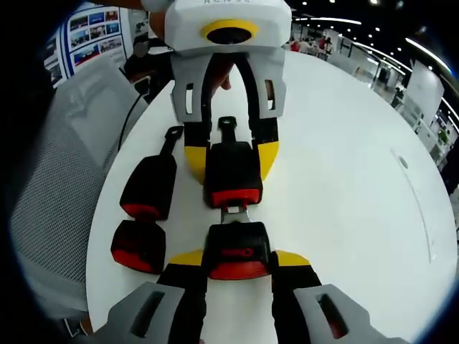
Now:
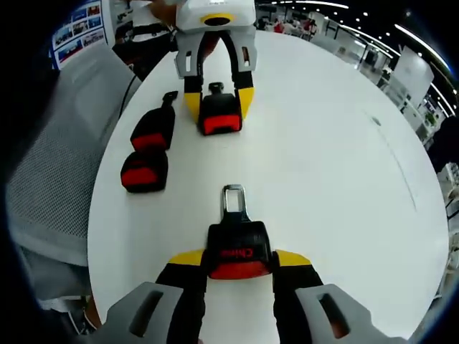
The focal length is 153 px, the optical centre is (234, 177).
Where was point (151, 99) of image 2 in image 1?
[154, 130]
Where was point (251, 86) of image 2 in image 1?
[275, 140]
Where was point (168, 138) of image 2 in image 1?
[165, 207]
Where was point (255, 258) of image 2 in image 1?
on the gripper
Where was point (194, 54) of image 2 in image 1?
[198, 89]
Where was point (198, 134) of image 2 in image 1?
[203, 200]
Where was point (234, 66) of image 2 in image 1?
[253, 108]
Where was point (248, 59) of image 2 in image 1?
[273, 98]
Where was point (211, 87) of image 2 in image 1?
[221, 125]
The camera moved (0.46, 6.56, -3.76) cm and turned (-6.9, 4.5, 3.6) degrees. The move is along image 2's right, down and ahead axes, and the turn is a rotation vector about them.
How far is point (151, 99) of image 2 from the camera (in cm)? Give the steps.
Match in image 1: (154, 130)
Lens distortion: too large to triangulate
Estimated depth ≈ 24.8 cm
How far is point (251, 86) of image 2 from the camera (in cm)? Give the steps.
Match in image 1: (275, 140)
Lens distortion: too large to triangulate
Estimated depth ≈ 17.2 cm
